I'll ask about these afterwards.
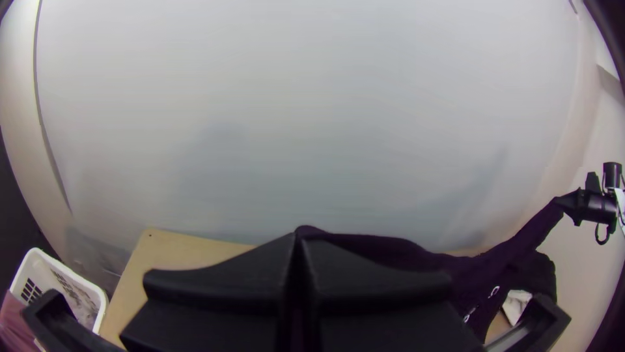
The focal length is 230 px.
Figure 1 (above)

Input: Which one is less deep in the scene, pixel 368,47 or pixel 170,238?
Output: pixel 368,47
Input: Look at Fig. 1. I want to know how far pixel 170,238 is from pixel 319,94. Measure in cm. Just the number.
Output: 46.8
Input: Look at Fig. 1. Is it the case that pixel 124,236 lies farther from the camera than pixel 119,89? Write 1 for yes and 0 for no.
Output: 1
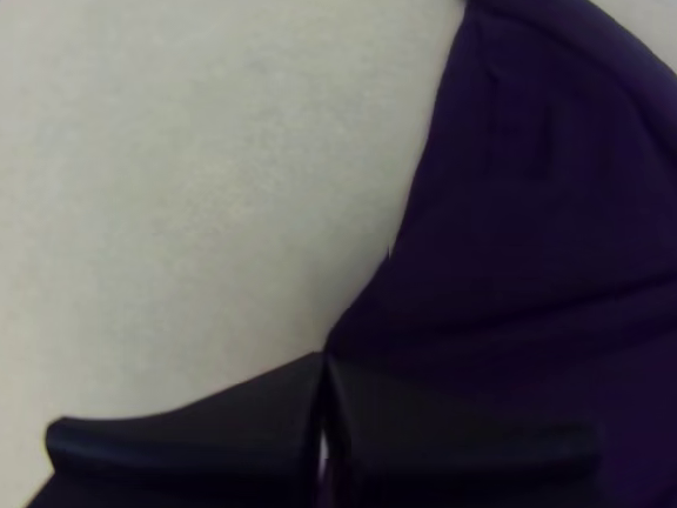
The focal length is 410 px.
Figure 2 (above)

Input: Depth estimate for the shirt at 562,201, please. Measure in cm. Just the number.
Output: 14.6
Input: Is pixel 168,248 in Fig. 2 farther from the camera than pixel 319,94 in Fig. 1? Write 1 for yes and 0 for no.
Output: 0
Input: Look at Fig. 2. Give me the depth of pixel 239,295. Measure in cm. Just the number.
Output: 13.9
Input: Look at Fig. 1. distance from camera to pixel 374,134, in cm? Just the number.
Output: 39.9
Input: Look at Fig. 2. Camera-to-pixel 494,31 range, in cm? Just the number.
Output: 15.5
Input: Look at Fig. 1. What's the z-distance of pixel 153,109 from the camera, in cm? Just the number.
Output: 34.4
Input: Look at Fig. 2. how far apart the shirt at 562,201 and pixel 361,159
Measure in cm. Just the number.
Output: 8.3
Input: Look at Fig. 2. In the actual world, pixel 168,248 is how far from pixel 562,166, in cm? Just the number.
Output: 16.0
